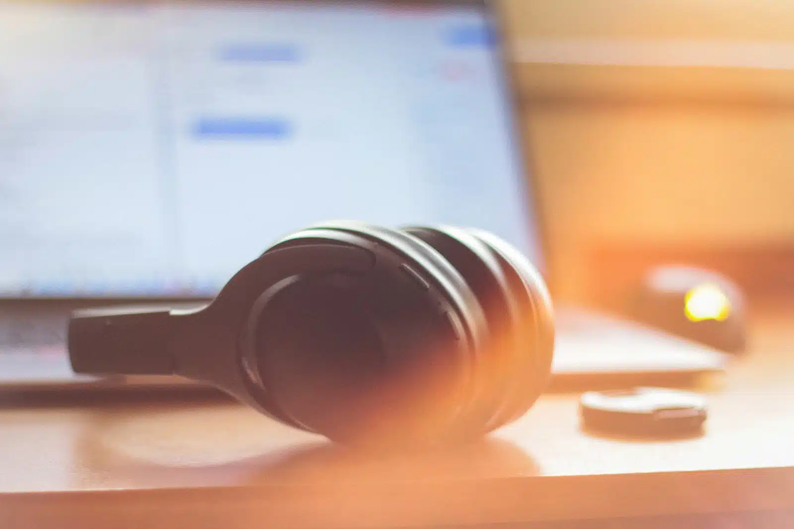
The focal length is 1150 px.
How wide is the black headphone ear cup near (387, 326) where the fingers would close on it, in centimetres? About 7.7 cm.
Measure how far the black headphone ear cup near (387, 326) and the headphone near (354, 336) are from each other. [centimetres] About 1.2 cm.
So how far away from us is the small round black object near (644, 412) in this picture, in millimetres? About 455 mm.
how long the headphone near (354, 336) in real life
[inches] About 6.9 in.
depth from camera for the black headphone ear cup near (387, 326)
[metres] About 0.406 m.
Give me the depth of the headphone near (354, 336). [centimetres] About 40.8 cm.
